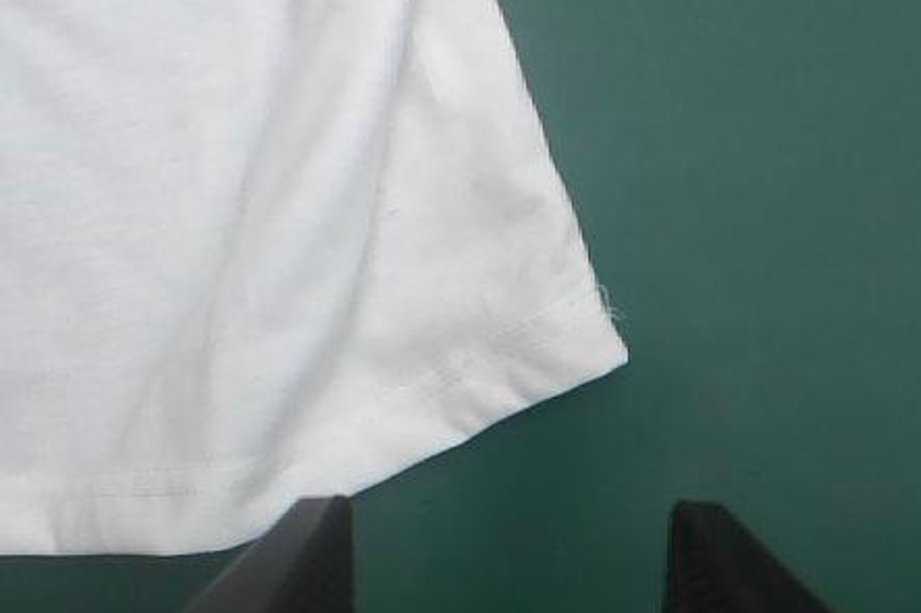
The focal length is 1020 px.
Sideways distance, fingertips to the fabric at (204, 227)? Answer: 0.078 metres left, roughly.
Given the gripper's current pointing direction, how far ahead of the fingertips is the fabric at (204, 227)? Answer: The fabric at (204, 227) is 0.154 metres ahead.
